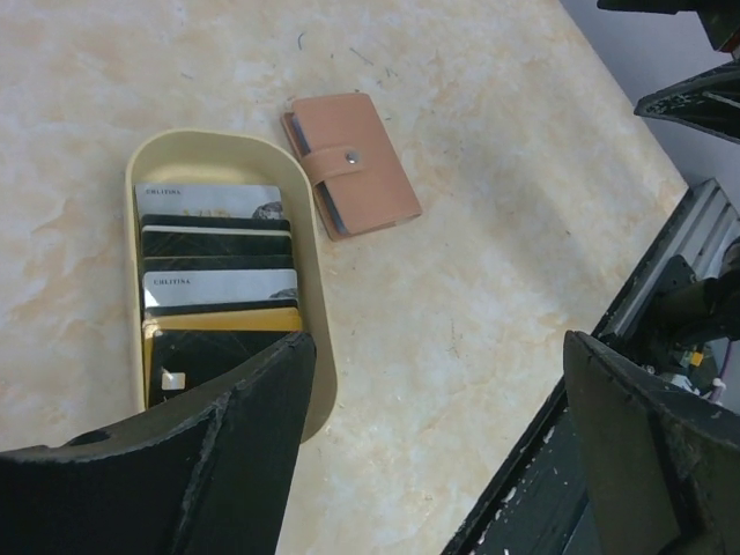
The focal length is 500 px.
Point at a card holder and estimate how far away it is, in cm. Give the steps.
Location: (365, 197)
Edge pixels: (322, 97), (378, 228)
Size in the image = sqrt((378 - 322)^2 + (228 - 97)^2) = 142 px
Physical size ≈ 10.6 cm
Depth = focal length * physical size / size in the image = 500 * 10.6 / 142 = 37.3 cm
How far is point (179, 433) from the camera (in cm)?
7.4
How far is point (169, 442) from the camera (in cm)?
7.0
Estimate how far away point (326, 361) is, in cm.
29.3
